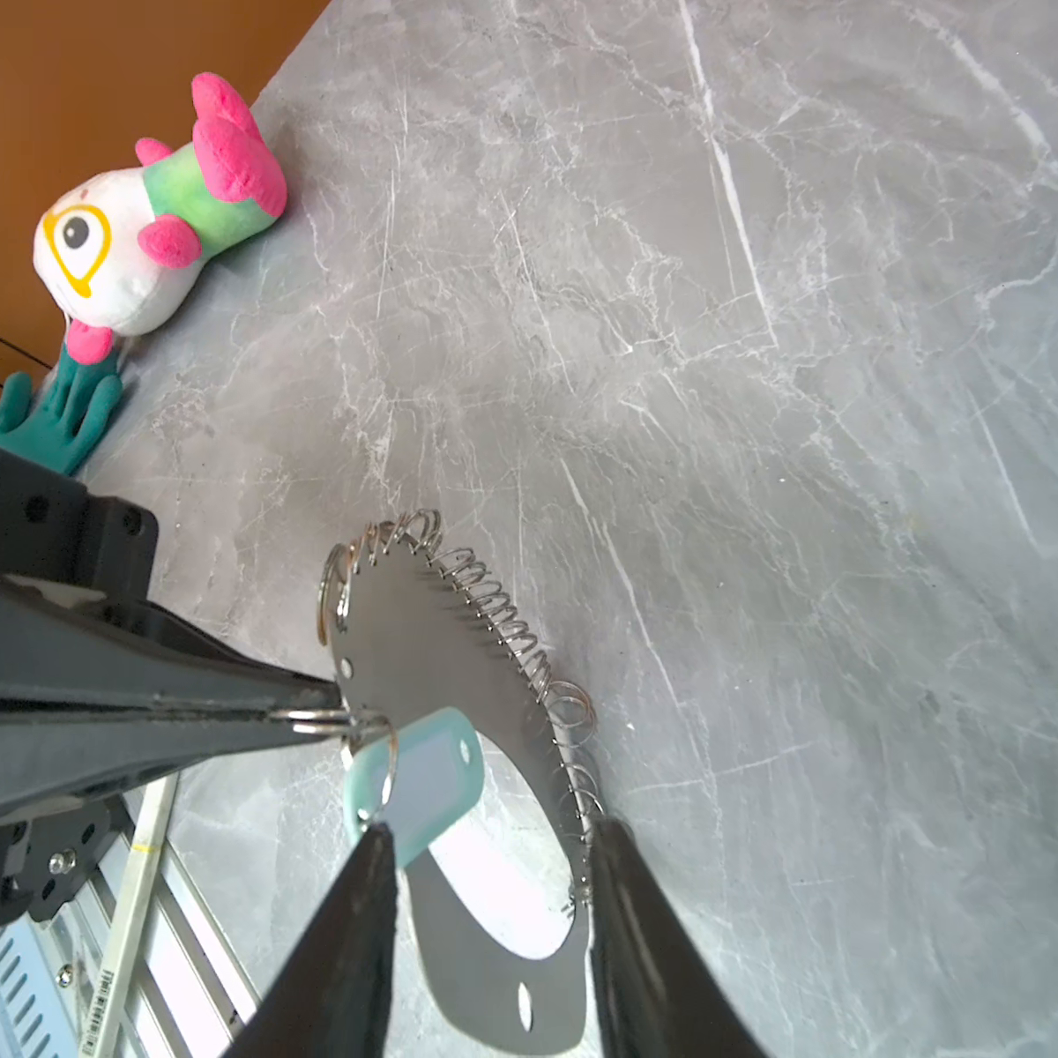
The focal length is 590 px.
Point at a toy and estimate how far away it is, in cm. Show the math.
Pixel: (127, 236)
Edge pixels: (60, 306), (258, 129)
Size in the image = sqrt((258 - 60)^2 + (306 - 129)^2) = 266 px
True size: about 17.7 cm
Distance = focal length * true size / size in the image = 590 * 17.7 / 266 = 39.3 cm
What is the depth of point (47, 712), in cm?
10.6
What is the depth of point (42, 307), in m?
0.54
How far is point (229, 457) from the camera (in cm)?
39.5
